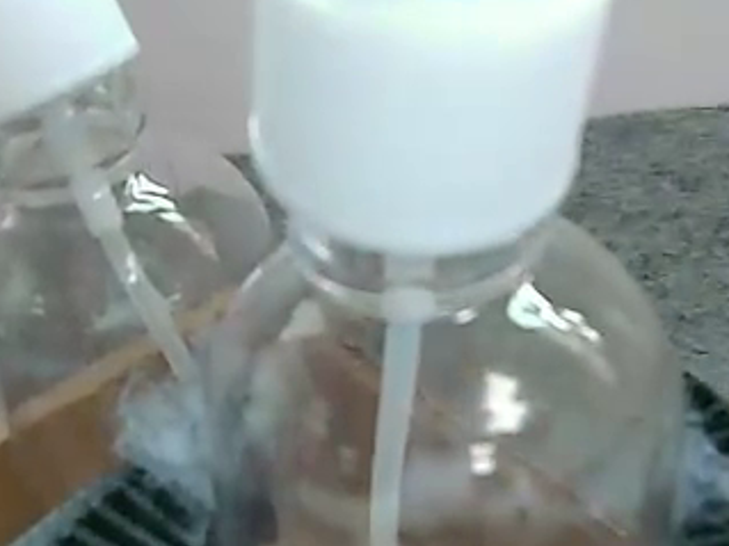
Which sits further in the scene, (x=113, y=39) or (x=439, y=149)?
(x=113, y=39)

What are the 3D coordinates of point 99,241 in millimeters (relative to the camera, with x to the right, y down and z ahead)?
(-31, -4, 118)

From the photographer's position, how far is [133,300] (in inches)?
4.79

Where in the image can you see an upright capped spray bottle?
(455,368)

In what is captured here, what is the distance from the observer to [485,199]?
0.284 ft

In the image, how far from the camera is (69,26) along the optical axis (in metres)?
0.105

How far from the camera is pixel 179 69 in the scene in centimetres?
28.8

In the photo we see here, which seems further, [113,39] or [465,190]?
[113,39]

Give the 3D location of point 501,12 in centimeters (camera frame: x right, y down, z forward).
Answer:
(1.0, -1.9, 7.6)

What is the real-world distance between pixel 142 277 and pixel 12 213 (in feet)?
0.055

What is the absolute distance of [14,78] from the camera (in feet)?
0.342

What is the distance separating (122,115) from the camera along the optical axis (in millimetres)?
116

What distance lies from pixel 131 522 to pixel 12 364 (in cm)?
3.2

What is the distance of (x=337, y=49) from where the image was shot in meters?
0.079

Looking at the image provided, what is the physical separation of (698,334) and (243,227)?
0.122 metres

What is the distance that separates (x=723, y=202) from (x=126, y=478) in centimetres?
18.5

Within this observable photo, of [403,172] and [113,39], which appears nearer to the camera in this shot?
[403,172]

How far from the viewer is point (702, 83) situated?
0.923ft
